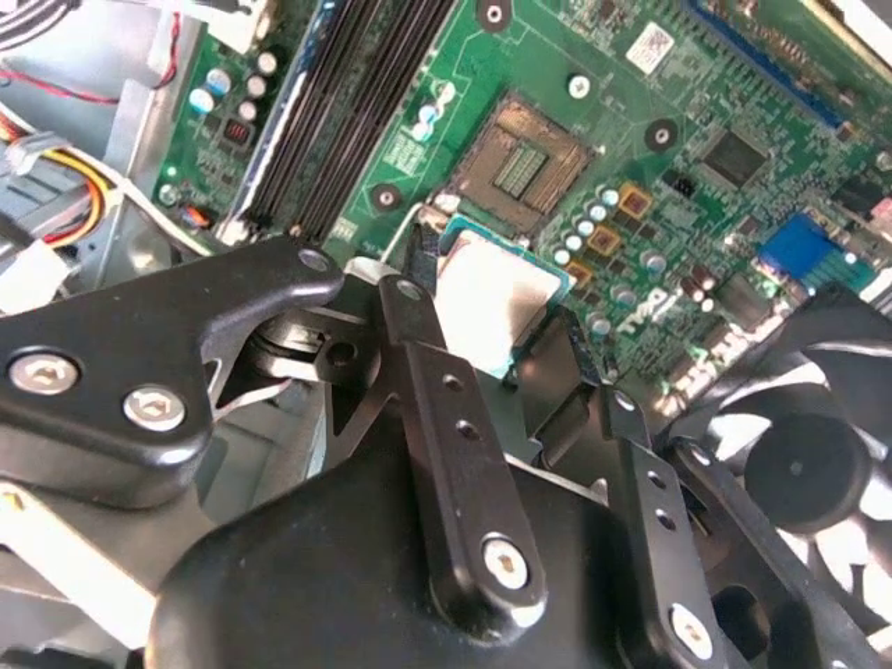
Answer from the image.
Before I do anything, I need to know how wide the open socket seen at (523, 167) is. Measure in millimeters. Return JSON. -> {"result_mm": 40}
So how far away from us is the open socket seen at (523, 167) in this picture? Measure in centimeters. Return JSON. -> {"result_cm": 20.8}
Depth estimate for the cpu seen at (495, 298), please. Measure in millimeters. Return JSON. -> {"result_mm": 151}
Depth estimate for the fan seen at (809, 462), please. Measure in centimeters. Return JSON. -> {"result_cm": 15.8}
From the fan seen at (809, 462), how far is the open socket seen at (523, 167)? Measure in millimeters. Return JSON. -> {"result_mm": 135}
